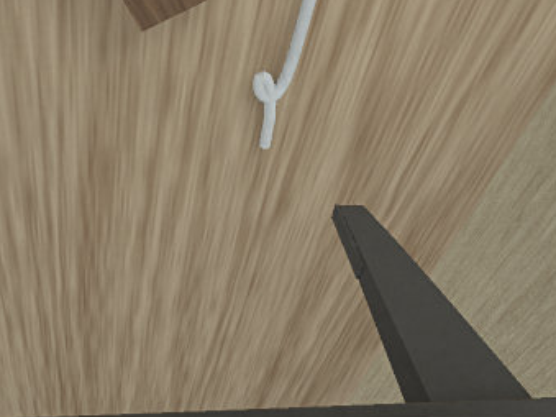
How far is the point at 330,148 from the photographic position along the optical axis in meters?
0.353

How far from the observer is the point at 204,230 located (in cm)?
38.3

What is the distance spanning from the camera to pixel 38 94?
10.87 inches

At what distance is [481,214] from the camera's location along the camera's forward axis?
1960mm

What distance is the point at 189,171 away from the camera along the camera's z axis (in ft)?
1.118

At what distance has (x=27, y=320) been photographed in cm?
41.7

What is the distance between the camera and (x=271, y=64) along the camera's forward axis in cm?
29.9

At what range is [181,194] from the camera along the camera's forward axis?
35.3 cm

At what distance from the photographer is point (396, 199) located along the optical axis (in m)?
0.399
